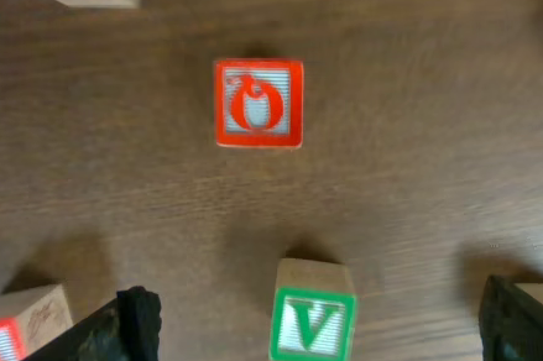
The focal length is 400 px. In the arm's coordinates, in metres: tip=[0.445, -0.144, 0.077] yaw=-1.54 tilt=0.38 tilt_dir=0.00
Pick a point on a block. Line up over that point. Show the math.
Block: pixel (314, 310)
Spot straight below the gripper: (302, 224)
Error right in the image ≈ 0.005 m
Error up in the image ≈ -0.026 m
Image right, in the arm's axes = (cos(yaw), sin(yaw)) = (cos(-1.54), sin(-1.54)) = (0.031, -1.000)
Image up, in the arm's axes = (-sin(yaw), cos(yaw)) = (1.000, 0.031)
Move = error right × image right + error up × image up = 0.005 × (0.031, -1.000) + (-0.026) × (1.000, 0.031) = (-0.026, -0.006) m
Target = tip + move = (0.445, -0.144) + (-0.026, -0.006) = (0.419, -0.150) m
Distance to move = √((-0.026)² + (-0.006)²) = 0.027 m
Already lined up (within 0.02 m)? 0.027 ≥ 0.02, so no
